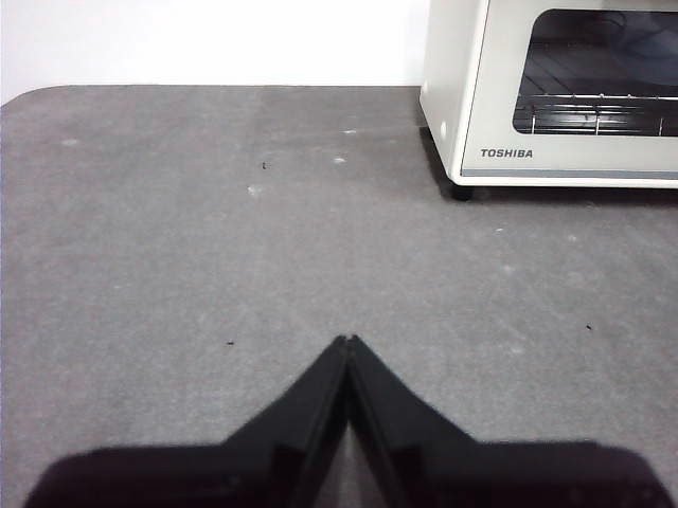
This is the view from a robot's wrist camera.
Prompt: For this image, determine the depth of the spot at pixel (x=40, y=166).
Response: 45.9 centimetres

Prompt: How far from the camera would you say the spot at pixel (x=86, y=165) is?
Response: 46.1 centimetres

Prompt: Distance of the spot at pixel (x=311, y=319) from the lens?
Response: 29.4 centimetres

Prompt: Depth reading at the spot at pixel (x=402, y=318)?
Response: 29.7 centimetres

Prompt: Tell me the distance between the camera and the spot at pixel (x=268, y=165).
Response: 47.2 centimetres

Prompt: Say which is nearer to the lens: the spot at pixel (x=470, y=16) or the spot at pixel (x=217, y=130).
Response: the spot at pixel (x=470, y=16)

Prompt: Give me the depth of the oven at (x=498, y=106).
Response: 35.9 centimetres

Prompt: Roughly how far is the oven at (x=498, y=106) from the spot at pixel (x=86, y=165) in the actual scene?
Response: 37.6 centimetres

